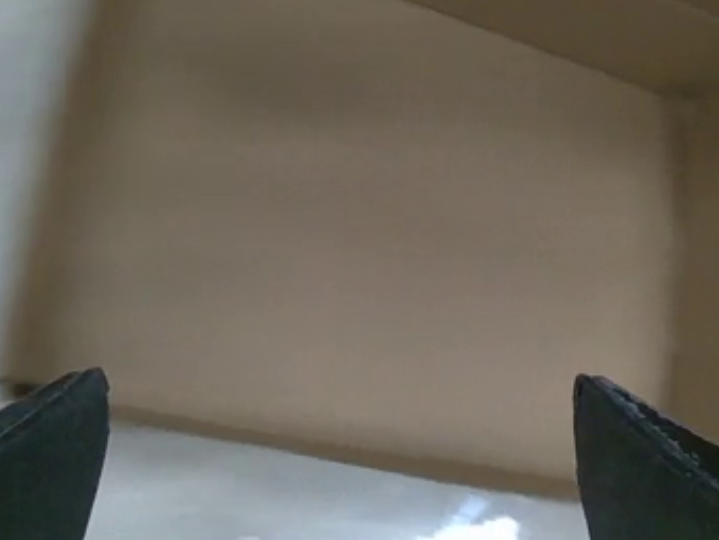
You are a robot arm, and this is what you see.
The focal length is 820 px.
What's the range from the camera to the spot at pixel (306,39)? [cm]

31.8 cm

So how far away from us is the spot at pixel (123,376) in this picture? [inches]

10.8 in

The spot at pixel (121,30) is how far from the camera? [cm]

29.4 cm

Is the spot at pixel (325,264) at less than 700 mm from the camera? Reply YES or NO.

YES

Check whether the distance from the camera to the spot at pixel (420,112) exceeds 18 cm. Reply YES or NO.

YES

